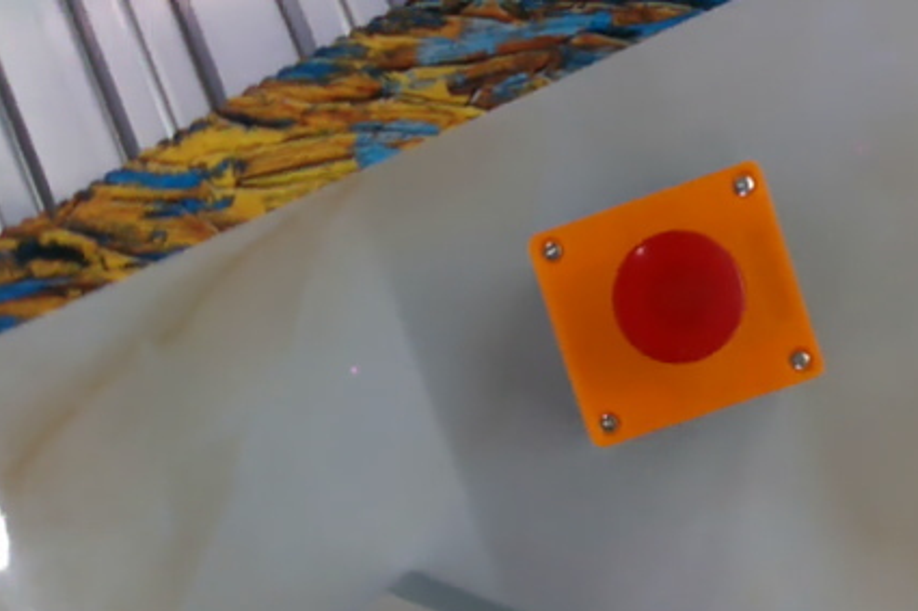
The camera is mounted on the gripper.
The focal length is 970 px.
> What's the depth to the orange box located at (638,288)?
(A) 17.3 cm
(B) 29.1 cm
B
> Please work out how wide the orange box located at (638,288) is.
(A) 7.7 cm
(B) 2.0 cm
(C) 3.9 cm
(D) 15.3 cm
A
